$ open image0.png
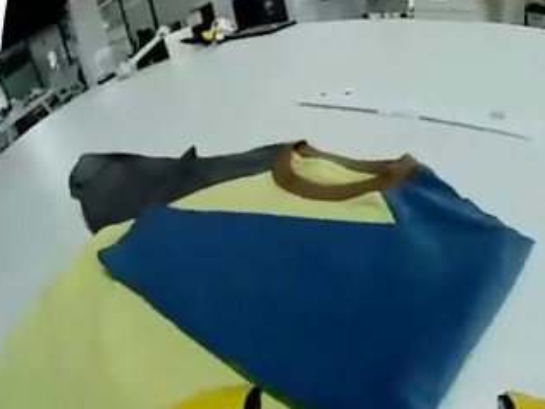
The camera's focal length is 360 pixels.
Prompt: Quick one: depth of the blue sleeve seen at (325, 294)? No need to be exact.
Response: I'd say 20 cm.

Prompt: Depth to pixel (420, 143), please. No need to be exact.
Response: Close to 32 cm.

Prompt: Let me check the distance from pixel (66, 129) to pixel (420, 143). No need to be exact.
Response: ~99 cm

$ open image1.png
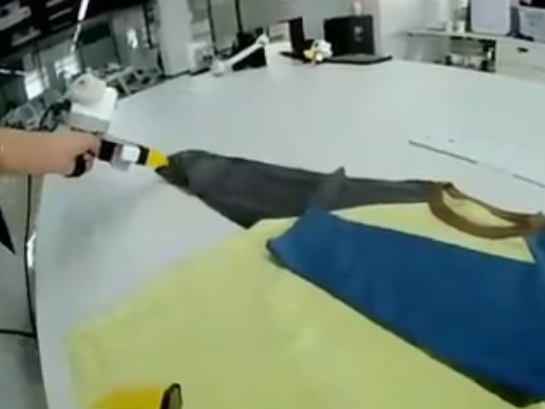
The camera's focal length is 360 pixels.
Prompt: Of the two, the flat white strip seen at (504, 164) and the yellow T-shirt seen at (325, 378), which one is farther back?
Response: Looks like the flat white strip.

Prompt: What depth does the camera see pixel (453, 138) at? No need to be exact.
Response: Depth: 52 cm.

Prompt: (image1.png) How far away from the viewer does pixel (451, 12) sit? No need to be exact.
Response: It's about 217 cm away.

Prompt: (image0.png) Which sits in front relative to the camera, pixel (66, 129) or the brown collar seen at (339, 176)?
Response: The closer one is the brown collar seen at (339, 176).

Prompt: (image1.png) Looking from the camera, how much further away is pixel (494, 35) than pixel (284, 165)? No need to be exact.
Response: 136 cm behind.

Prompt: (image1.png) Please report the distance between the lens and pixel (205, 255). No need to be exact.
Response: It's 38 cm away.

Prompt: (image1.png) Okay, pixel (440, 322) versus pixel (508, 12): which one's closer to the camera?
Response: It's pixel (440, 322).

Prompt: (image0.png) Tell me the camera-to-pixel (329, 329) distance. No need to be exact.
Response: 18 cm from the camera.

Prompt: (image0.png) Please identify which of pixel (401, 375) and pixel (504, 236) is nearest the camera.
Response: Closer: pixel (401, 375)

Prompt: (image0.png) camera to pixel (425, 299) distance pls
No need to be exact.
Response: It's roughly 17 cm from the lens.

